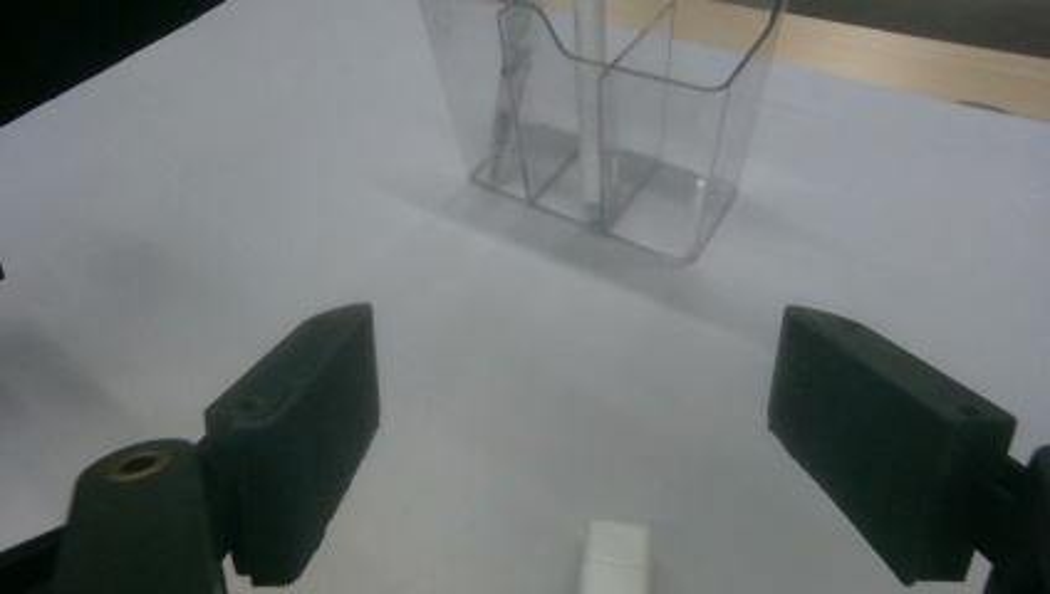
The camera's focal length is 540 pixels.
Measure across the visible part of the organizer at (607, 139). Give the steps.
True size: about 13.1 cm
Opposite edges: (456, 131), (751, 131)
Size in the image = 751 - 456 = 295 px
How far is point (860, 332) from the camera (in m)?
0.081
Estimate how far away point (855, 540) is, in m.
0.165
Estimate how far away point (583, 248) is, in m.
0.250
